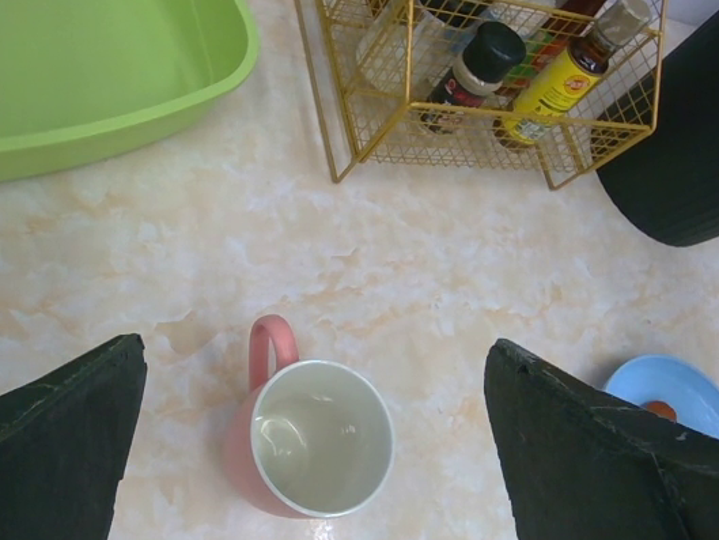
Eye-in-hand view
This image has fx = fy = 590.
* **point <672, 238> or point <503, 539> nearer camera:** point <503, 539>
* **point <514, 425> or point <364, 295> nearer camera:** point <514, 425>
* **point <562, 290> or point <254, 373> nearer camera:** point <254, 373>
* **3D distance between point <562, 290> and point <364, 295> (centimetres):** 21.3
* **point <229, 372> depth (from camera) (centimetres):** 39.9
* **dist point <503, 539> to point <229, 372> (centimetres):** 24.2
